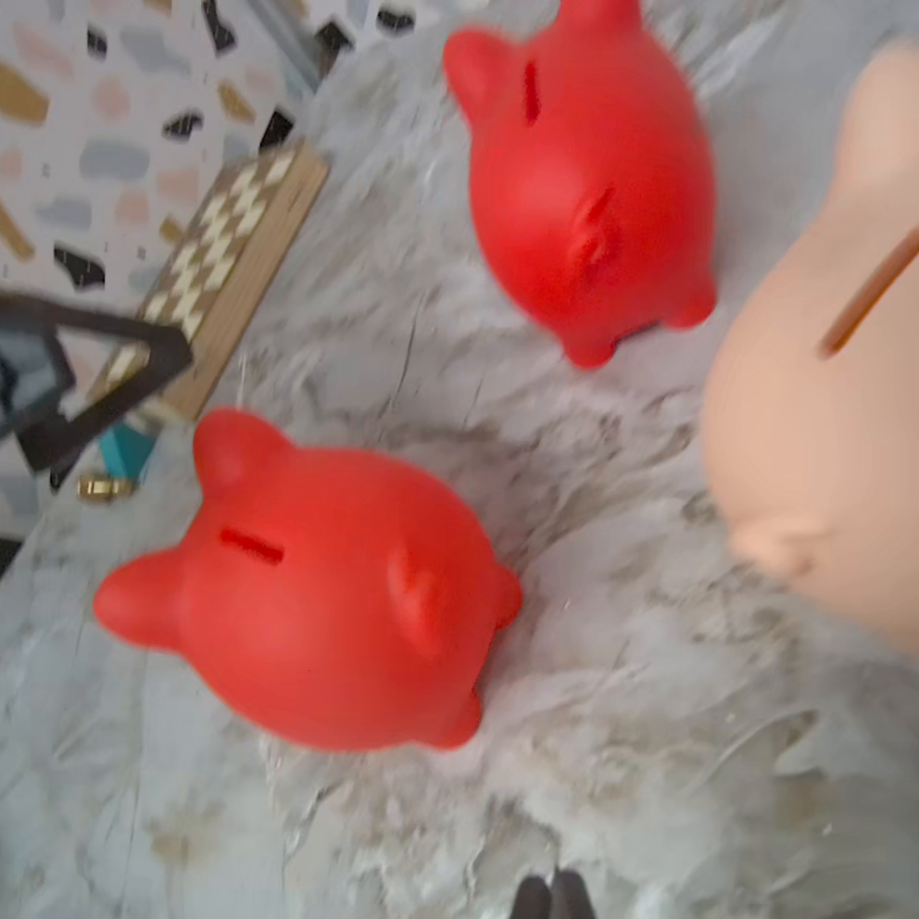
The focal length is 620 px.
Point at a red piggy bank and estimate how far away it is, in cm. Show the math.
Location: (333, 592)
Edges: (198, 511), (476, 680)
Apparent size = √((476 - 198)² + (680 - 511)²) = 325 px
Actual size ≈ 10.5 cm
Depth = focal length × actual size / apparent size = 620 × 10.5 / 325 = 20.0 cm
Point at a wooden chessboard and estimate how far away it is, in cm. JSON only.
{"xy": [215, 280], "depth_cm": 47.7}
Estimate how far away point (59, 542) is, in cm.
48.8
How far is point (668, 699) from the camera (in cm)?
21.6
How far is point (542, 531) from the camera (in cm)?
27.2
